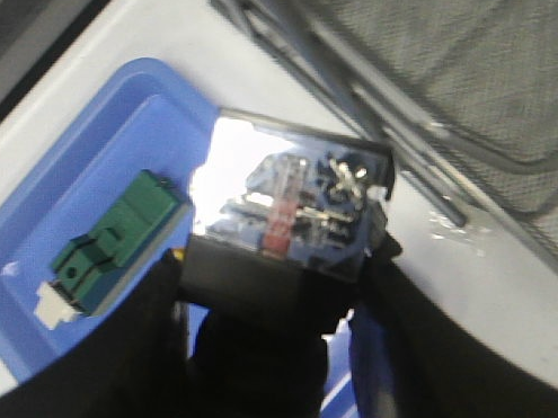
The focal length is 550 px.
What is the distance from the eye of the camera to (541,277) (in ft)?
1.25

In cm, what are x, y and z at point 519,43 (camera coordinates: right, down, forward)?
(11.0, -7.6, 25.1)

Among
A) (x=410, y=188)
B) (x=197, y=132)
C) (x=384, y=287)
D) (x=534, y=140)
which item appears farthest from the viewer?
(x=197, y=132)

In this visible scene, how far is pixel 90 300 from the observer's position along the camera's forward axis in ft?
1.41

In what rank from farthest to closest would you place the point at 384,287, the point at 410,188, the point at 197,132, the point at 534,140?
the point at 197,132 > the point at 410,188 > the point at 534,140 > the point at 384,287

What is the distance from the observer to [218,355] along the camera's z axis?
0.11 m

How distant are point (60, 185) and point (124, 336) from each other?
0.42 metres

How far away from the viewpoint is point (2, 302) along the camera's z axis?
1.563ft

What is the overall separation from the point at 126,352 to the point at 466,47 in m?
0.23

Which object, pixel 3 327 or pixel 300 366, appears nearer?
pixel 300 366

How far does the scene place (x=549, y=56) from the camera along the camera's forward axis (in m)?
0.25

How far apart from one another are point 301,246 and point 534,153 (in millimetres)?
174

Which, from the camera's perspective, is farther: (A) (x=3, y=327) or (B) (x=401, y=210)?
(A) (x=3, y=327)

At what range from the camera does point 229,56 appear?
462mm

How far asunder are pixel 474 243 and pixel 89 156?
319 mm

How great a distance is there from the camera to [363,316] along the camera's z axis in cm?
11.0

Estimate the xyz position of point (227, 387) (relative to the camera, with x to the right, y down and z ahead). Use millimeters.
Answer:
(-10, 33, 106)

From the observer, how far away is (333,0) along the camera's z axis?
0.27 metres

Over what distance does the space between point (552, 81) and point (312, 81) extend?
204 mm

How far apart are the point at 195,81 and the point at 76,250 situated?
0.17 m

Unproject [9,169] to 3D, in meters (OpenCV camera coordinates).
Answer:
(-0.249, -0.037, 0.508)

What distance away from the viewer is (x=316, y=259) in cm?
10.4

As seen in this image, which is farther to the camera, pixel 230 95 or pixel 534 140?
pixel 230 95
